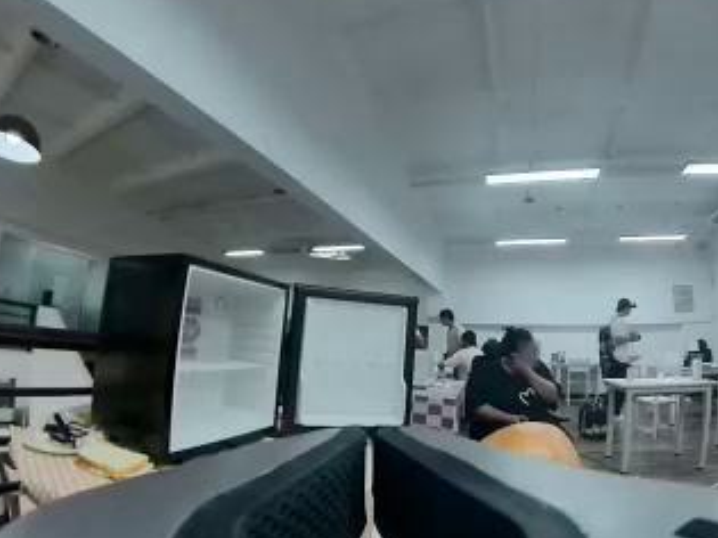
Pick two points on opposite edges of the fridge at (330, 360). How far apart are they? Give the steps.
Actual size ≈ 41.2 cm
Endpoints: (285, 357), (412, 368)
Apparent size = √((412 - 285)² + (368 - 357)²) = 127 px
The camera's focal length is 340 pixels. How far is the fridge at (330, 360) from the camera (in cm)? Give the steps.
Distance from the camera = focal length · actual size / apparent size = 340 · 41.2 / 127 = 110.3 cm
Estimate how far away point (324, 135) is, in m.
2.88
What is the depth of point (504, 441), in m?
0.16
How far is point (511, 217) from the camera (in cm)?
583.3
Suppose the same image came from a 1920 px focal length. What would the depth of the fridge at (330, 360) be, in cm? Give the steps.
Distance from the camera = focal length · actual size / apparent size = 1920 · 41.2 / 127 = 622.9 cm
